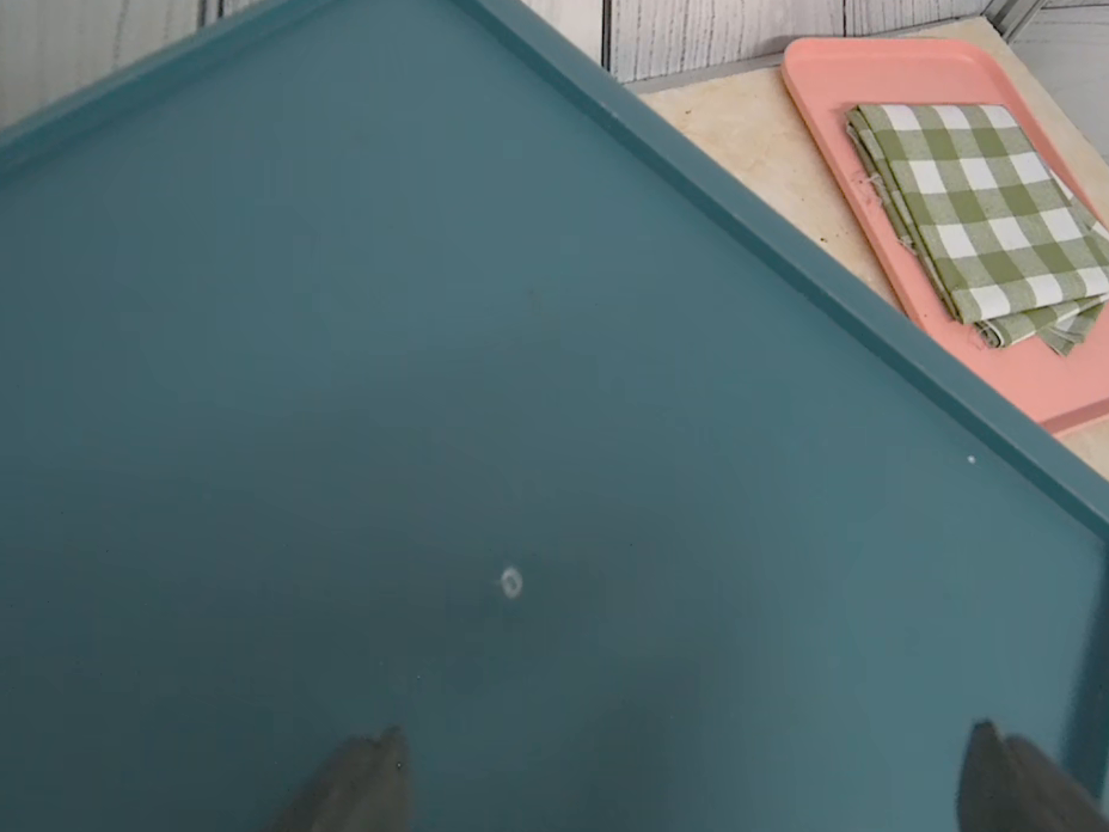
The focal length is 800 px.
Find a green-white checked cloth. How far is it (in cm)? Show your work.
Position in the image: (1023, 261)
Edge pixels: (890, 104), (1083, 337)
Span in the image = sqrt((1083 - 890)**2 + (337 - 104)**2) = 303 px
Physical span ~ 19.2 cm
Distance from the camera = focal length * physical span / span in the image = 800 * 19.2 / 303 = 50.7 cm
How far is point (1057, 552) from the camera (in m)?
0.159
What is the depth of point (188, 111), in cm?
15.0
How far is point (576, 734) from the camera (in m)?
0.119
